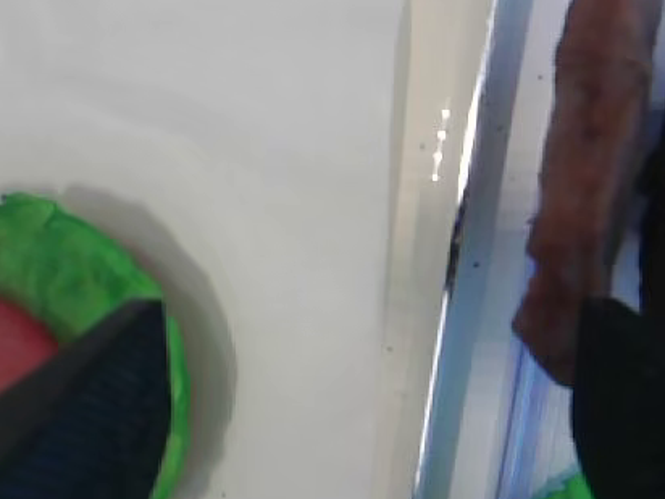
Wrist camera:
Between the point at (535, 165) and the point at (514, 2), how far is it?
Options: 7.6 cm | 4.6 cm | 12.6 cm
4.6 cm
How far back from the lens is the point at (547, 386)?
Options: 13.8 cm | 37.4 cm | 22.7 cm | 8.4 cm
22.7 cm
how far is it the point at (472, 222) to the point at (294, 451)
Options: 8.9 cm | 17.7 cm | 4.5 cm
8.9 cm
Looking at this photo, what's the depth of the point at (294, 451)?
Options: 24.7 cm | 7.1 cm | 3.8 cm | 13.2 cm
24.7 cm
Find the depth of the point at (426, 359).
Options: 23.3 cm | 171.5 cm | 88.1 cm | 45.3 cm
23.3 cm
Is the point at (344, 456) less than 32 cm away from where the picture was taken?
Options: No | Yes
Yes
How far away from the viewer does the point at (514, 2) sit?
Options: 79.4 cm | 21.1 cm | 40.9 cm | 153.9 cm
21.1 cm
